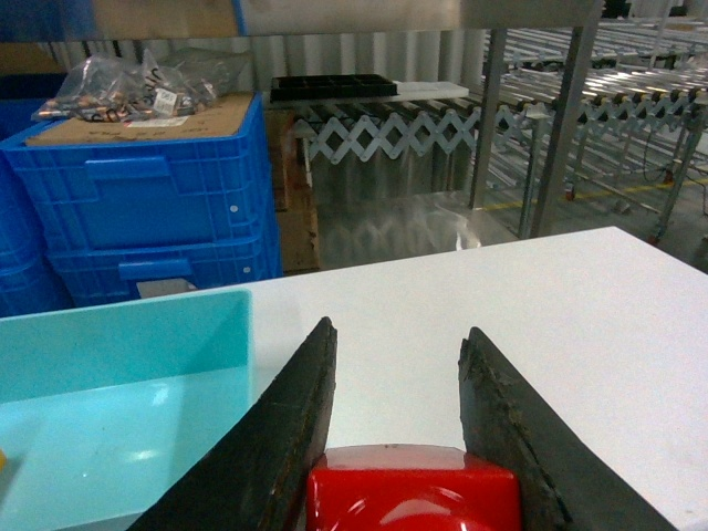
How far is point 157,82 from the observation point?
0.77 m

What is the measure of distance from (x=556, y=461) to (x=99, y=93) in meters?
0.90

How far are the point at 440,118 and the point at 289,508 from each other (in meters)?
1.70

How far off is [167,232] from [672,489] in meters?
0.67

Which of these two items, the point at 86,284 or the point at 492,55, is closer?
the point at 86,284

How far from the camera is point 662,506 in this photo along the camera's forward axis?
1.204 feet

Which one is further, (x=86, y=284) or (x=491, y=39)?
(x=491, y=39)

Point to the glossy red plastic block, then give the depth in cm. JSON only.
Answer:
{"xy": [410, 497], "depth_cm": 6.5}

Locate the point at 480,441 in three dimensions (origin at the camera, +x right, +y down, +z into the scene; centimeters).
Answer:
(2.2, 3.1, 8.2)

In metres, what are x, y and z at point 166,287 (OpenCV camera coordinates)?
(-0.311, 0.017, 0.710)

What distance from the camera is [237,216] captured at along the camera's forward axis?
26.25 inches

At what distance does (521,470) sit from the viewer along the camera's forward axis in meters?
0.07

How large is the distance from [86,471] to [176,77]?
668 mm

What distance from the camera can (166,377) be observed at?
0.48 m

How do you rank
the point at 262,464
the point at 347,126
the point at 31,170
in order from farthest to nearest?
the point at 347,126, the point at 31,170, the point at 262,464

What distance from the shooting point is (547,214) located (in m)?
1.16

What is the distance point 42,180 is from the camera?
60.1 cm

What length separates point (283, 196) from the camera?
1094mm

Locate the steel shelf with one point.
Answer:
[553,122]
